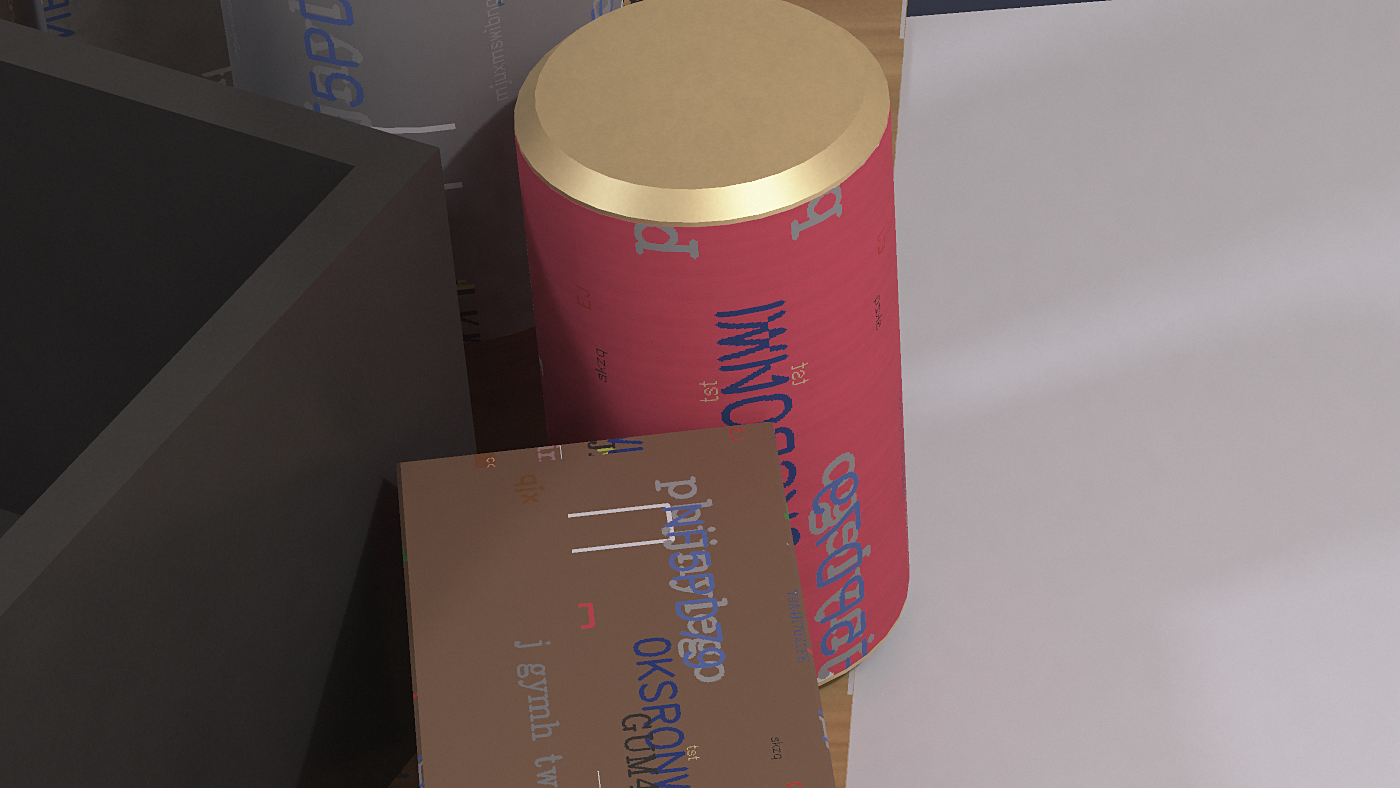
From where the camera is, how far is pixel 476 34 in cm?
81.5

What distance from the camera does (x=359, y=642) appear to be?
800 mm

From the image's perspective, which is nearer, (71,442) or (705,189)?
(705,189)

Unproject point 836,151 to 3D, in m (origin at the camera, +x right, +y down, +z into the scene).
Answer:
(0.023, -0.042, 0.766)

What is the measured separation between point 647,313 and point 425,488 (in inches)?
1.95

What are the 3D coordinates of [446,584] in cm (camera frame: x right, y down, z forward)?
(-4.3, 3.2, 75.9)

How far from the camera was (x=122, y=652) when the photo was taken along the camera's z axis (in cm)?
72.6

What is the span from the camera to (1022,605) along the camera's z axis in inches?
33.70

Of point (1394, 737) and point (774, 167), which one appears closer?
point (774, 167)

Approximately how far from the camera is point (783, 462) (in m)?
0.795

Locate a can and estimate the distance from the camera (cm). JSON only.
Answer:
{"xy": [730, 269], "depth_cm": 76.5}

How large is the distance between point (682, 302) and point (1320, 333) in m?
0.193

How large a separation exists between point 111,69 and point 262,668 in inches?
4.45

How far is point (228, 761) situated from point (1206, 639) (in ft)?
0.636

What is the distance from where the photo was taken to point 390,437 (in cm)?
78.9

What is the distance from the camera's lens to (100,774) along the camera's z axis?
28.77 inches

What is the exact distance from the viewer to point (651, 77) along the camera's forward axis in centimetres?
78.3

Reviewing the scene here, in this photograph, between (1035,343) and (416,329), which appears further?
(1035,343)
